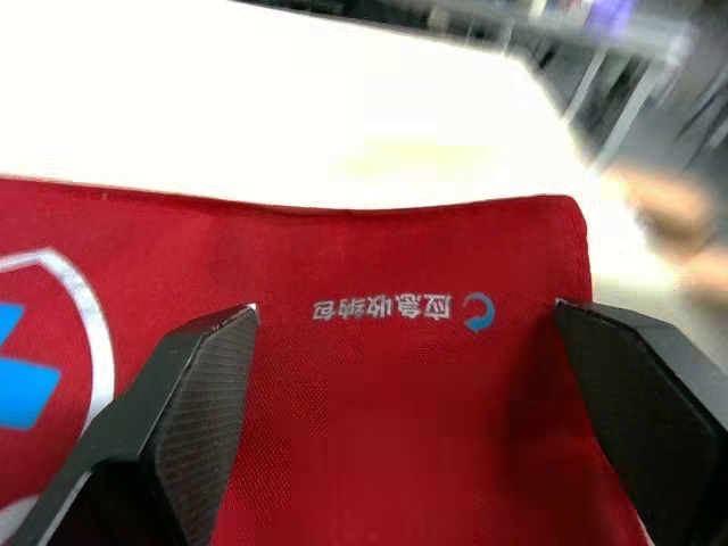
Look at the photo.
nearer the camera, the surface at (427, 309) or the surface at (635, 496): The surface at (635, 496).
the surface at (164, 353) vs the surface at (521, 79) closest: The surface at (164, 353).
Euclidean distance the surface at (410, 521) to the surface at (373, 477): 1.0 cm.
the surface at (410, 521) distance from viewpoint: 8.4 cm.
